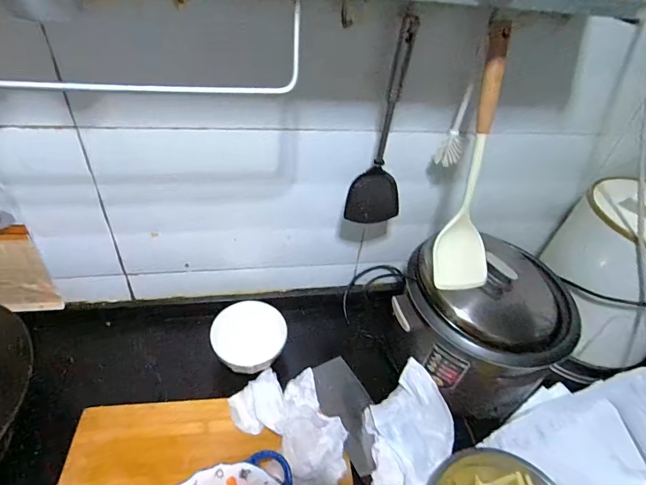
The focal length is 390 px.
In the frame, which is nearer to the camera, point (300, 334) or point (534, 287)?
point (534, 287)

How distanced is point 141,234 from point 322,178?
33.4 centimetres

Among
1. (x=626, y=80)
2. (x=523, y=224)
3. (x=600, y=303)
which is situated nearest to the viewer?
(x=626, y=80)

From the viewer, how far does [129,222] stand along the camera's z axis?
0.670 m

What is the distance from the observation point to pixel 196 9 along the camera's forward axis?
0.470 meters

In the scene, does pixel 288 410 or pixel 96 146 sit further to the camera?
pixel 288 410

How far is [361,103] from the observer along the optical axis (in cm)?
56.7

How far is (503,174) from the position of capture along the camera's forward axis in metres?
0.963

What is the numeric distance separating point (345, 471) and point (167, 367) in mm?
437

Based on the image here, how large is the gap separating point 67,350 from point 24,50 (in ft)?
1.797

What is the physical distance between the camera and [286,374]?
0.796 m

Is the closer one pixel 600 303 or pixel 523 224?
pixel 600 303

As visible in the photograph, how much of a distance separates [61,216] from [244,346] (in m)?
0.379

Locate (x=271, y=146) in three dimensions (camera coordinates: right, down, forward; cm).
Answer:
(-8.1, -15.1, 61.0)

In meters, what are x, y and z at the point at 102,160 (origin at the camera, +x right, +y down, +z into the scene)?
(-0.333, -0.125, 0.586)

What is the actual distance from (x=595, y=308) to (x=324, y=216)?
1.712 feet

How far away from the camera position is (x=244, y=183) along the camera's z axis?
0.666 metres

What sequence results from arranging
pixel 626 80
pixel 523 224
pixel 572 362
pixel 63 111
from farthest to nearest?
1. pixel 523 224
2. pixel 572 362
3. pixel 626 80
4. pixel 63 111

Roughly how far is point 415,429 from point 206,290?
466 mm

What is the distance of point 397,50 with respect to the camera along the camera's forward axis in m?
0.501

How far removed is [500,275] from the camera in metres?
0.644

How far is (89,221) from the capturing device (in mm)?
657

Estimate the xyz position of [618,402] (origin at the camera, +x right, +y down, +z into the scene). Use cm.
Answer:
(49.1, 26.5, 66.5)
